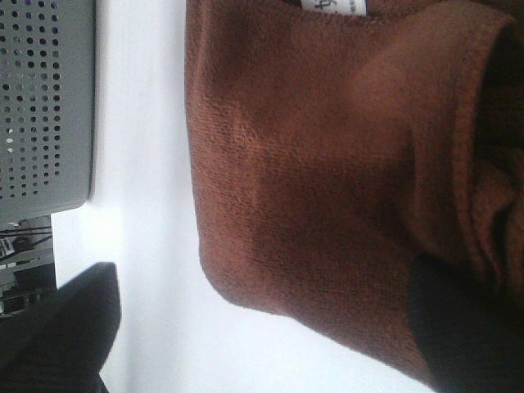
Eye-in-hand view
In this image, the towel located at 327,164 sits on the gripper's right.
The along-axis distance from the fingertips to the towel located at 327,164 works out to 0.027 meters.
